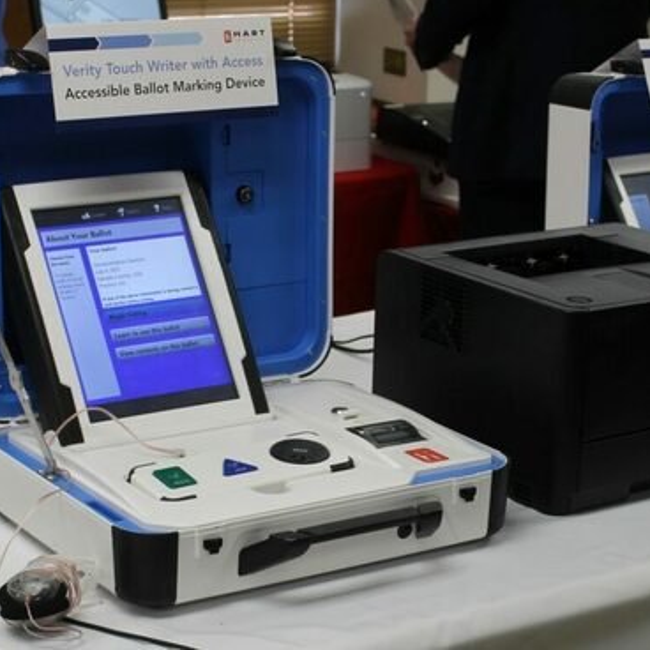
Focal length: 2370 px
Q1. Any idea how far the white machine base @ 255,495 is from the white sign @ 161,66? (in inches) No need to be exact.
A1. 21in

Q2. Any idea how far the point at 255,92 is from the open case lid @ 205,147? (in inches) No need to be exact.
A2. 5in

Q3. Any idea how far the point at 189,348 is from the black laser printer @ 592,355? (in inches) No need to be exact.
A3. 18in

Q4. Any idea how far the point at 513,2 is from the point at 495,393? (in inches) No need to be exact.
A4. 62in

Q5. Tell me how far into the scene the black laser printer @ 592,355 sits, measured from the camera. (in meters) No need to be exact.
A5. 2.54m

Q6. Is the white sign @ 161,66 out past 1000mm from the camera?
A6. Yes

